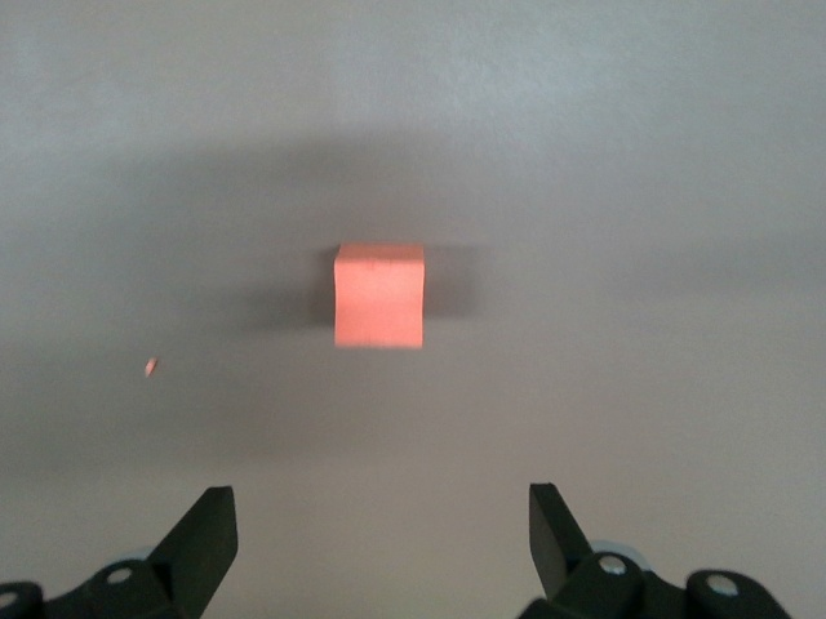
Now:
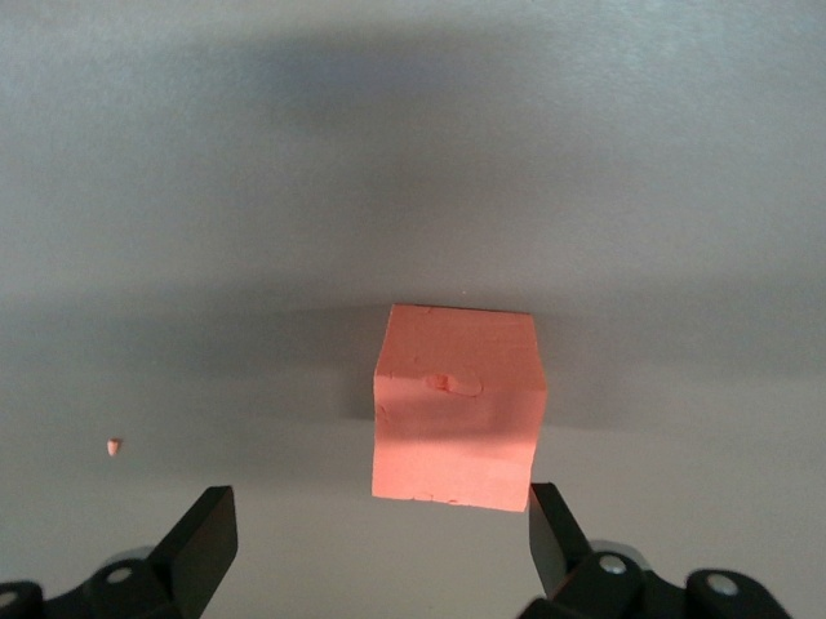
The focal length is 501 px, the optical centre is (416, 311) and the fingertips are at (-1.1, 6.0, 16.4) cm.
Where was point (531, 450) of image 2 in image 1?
[420, 305]
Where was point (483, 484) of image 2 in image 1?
[396, 328]
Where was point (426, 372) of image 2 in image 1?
[363, 263]
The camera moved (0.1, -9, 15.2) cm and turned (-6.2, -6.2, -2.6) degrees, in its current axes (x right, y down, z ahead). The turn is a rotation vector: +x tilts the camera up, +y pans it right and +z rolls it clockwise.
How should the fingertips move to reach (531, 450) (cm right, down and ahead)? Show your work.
Same point in image 1: (420, 305)
Lens distortion: small
Without the rotation = (420, 305) rotated by (6.2, 6.2, 2.6) degrees = (476, 252)
Parallax in y = 252 − 450 = -198 px
Pixels from centre = 252 − 311 = -59 px
Depth = (focal length × move down − pixels from centre × move ahead) ÷ parallax = (501 × (-9) − (-59) × 15.2) ÷ (-198) = (-4509 − (-896.8)) ÷ (-198) = -3612.2 ÷ (-198) = 18.2 cm
Right of the camera = (x − centre x) × depth ÷ focal length = (531 − 416) × 18.2 ÷ 501 = 4.2 cm
Down from the camera = (y − centre y) × depth ÷ focal length = (450 − 311) × 18.2 ÷ 501 = 5.0 cm
Offset = (right, down, depth) − fingertips = (4.2, 5.0, 18.2) − (-1.1, 6.0, 16.4) = (5.3, -1.0, 1.8) cm
Between the fingers? no
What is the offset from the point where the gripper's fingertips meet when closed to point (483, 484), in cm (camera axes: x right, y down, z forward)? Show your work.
Same point in image 1: (396, 328)
Lens distortion: small
Without the rotation = (396, 328) rotated by (6.2, 6.2, 2.6) degrees = (451, 274)
Parallax in y = 274 − 484 = -210 px
Pixels from centre = 274 − 311 = -37 px
Depth = (focal length × move down − pixels from centre × move ahead) ÷ parallax = (501 × (-9) − (-37) × 15.2) ÷ (-210) = (-4509 − (-562.4)) ÷ (-210) = -3946.6 ÷ (-210) = 18.8 cm
Right of the camera = (x − centre x) × depth ÷ focal length = (483 − 416) × 18.8 ÷ 501 = 2.5 cm
Down from the camera = (y − centre y) × depth ÷ focal length = (484 − 311) × 18.8 ÷ 501 = 6.5 cm
Offset = (right, down, depth) − fingertips = (2.5, 6.5, 18.8) − (-1.1, 6.0, 16.4) = (3.6, 0.5, 2.4) cm
Between the fingers? no
